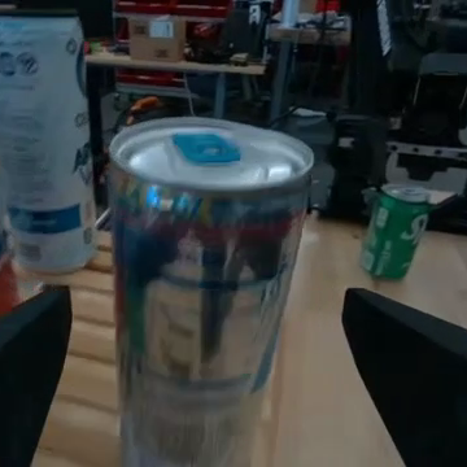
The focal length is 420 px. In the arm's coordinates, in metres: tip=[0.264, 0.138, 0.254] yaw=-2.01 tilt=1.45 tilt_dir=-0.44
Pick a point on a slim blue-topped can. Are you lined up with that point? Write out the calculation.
Slim blue-topped can: pixel (206, 279)
Going straight down, the gripper lands at: (219, 312)
Error right in the picture ~ -0.004 m
Error up in the picture ~ -0.006 m (measured parallel to the ground, though from here the point appears above the landing spot)
Picture right, in the arm's axes = (cos(yaw), sin(yaw)) = (cos(-2.01), sin(-2.01)) = (-0.425, -0.905)
Picture up, in the arm's axes = (-sin(yaw), cos(yaw)) = (0.905, -0.425)
Move = error right * picture right + error up * picture up = -0.004 * (-0.425, -0.905) + (-0.006) * (0.905, -0.425) = (-0.004, 0.006) m
Goal = tip + move = (0.264, 0.138) + (-0.004, 0.006) = (0.260, 0.144) m
Length of the move = sqrt((-0.004)**2 + 0.006**2) = 0.007 m
Lined up (within 0.02 m)? 0.007 < 0.02, so yes
